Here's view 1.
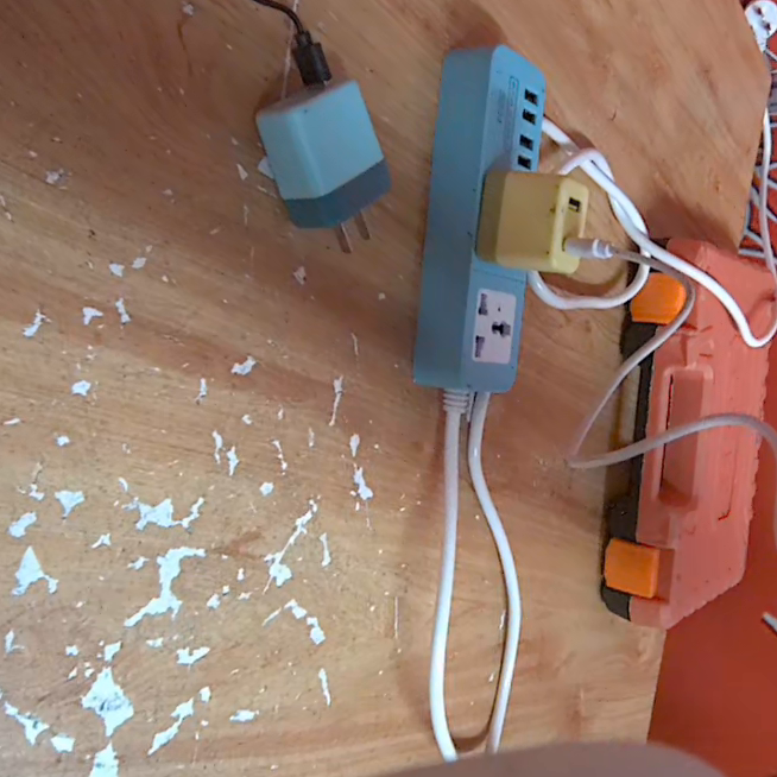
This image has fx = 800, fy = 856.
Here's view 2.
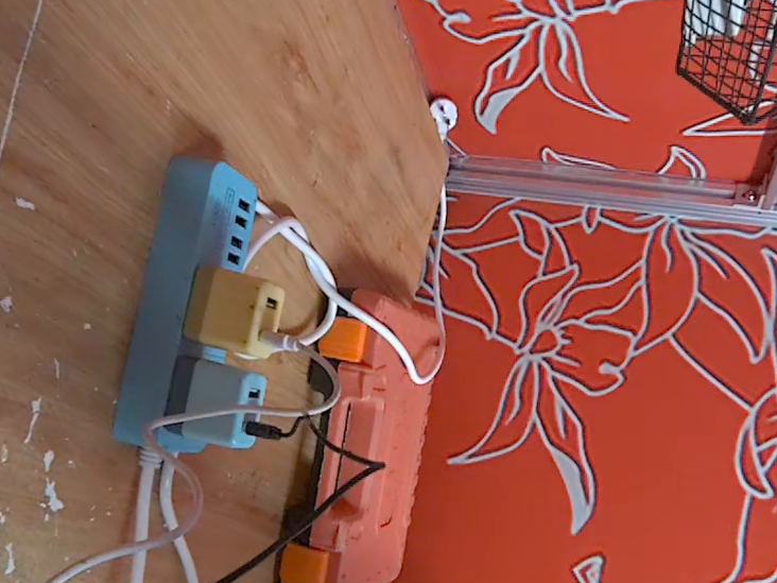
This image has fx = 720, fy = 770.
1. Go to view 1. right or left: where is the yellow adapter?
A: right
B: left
A
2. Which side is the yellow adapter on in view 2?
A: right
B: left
B
